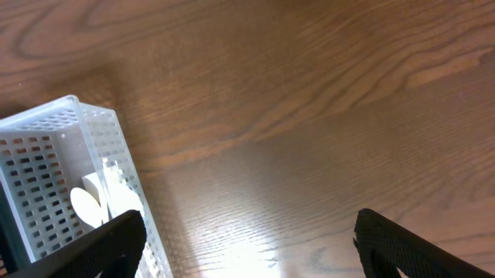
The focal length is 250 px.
(1) Would moving the gripper 0.65m in its pointing direction leave it still before the white basket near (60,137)? Answer yes or no.
Solution: no
(2) How far to the side of the end effector does the white basket lie (m)? Tell me briefly.
Solution: Approximately 0.283m left.
